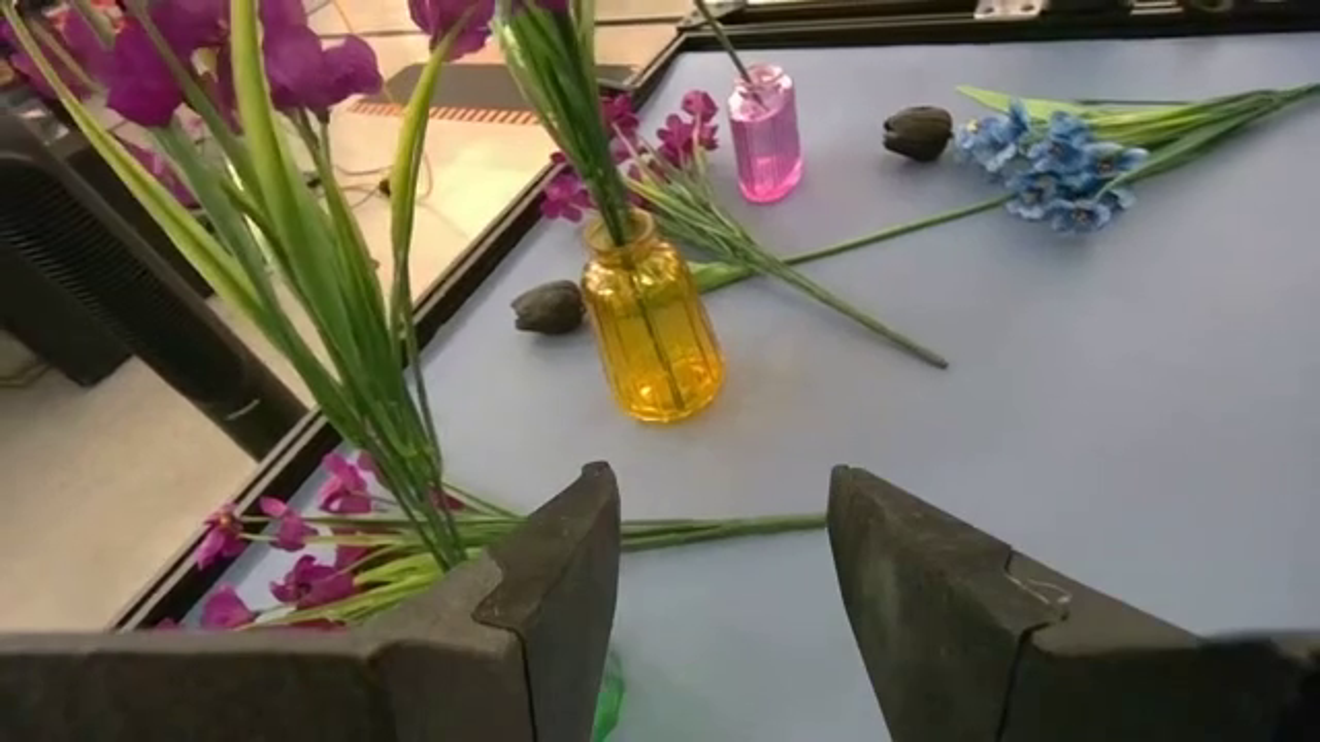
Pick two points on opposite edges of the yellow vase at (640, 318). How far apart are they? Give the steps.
Real size: about 5.6 cm
Opposite edges: (596, 333), (699, 298)
Size in the image = sqrt((699 - 596)^2 + (333 - 298)^2) = 109 px
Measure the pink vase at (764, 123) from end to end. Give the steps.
Real size: about 9.5 cm
Opposite edges: (758, 64), (772, 201)
Size in the image = sqrt((772 - 758)^2 + (201 - 64)^2) = 138 px
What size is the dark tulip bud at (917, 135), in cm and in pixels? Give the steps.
Real size: about 4.3 cm
Opposite edges: (885, 135), (949, 135)
Size in the image = 949 - 885 = 64 px
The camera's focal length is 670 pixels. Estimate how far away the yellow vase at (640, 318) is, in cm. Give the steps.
Depth = focal length * real size / size in the image = 670 * 5.6 / 109 = 34.4 cm
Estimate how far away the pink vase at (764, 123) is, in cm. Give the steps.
Depth = focal length * real size / size in the image = 670 * 9.5 / 138 = 46.1 cm
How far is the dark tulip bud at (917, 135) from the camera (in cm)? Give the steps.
Depth = focal length * real size / size in the image = 670 * 4.3 / 64 = 45.0 cm
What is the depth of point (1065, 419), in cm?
31.5
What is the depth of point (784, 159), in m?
0.481
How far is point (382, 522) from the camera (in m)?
0.340
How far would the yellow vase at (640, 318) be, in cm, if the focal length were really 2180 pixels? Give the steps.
Depth = focal length * real size / size in the image = 2180 * 5.6 / 109 = 112.0 cm
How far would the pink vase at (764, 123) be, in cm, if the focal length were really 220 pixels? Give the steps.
Depth = focal length * real size / size in the image = 220 * 9.5 / 138 = 15.1 cm
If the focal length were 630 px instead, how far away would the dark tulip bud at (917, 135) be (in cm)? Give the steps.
Depth = focal length * real size / size in the image = 630 * 4.3 / 64 = 42.3 cm
